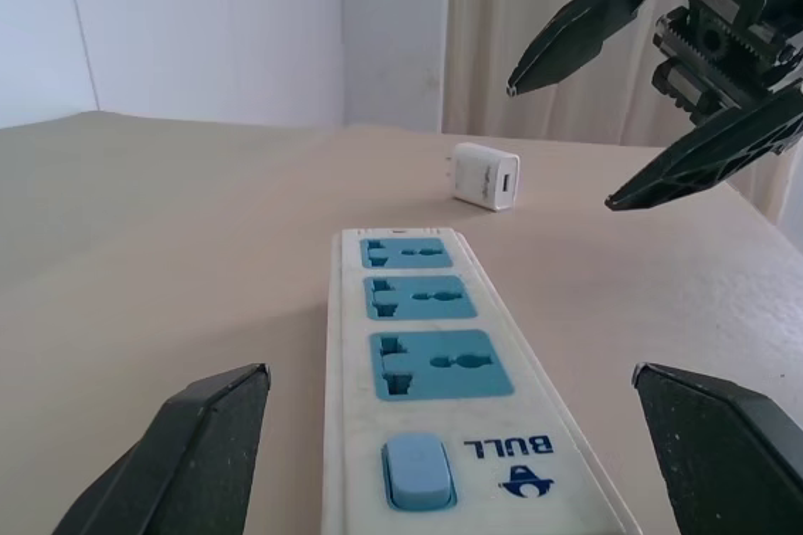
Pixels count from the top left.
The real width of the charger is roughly 46 millimeters.
